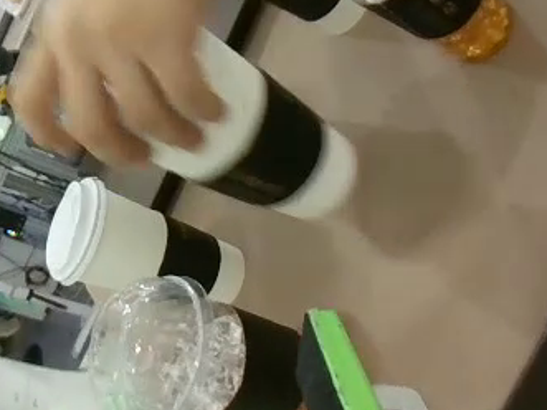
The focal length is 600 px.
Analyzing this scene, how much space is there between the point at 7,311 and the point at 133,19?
322.4 centimetres

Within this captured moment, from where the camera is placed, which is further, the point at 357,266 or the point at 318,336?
the point at 357,266

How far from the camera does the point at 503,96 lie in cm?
38.0

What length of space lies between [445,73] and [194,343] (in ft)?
0.868

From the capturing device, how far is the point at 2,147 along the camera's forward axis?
2.195 m

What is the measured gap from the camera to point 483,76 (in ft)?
1.303

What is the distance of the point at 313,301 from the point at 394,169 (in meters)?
0.119

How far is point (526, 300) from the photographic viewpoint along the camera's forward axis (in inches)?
12.89

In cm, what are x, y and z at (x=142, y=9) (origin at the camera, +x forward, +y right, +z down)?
(25.0, -5.7, -8.6)

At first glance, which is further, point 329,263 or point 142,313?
point 329,263

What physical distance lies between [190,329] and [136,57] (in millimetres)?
147

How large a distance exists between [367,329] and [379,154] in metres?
0.133

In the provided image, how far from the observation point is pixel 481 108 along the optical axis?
39.3cm

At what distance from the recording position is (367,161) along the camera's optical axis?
465mm

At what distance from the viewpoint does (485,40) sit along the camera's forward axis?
38.3 centimetres

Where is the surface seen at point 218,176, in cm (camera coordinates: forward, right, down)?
(33.8, -3.1, -1.6)

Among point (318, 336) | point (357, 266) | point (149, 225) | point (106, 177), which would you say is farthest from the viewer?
point (106, 177)

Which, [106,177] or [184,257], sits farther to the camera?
[106,177]

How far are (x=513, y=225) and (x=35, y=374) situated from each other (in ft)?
2.489

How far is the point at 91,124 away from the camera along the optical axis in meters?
0.273

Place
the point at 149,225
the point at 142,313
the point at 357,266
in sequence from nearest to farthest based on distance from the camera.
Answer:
1. the point at 142,313
2. the point at 357,266
3. the point at 149,225

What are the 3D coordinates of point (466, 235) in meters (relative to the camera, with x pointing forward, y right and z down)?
(0.374, 0.125, 0.021)

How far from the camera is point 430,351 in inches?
14.45
